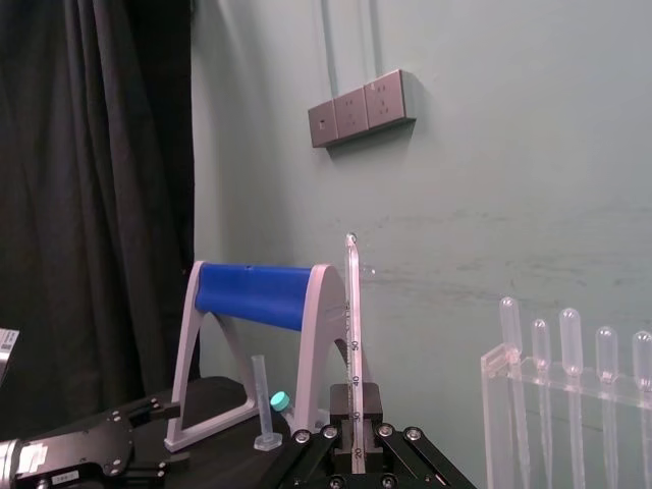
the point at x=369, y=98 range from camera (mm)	771
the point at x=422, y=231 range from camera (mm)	768
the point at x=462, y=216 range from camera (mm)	702
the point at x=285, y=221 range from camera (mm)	1088
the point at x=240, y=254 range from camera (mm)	1281
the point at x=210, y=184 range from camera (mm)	1367
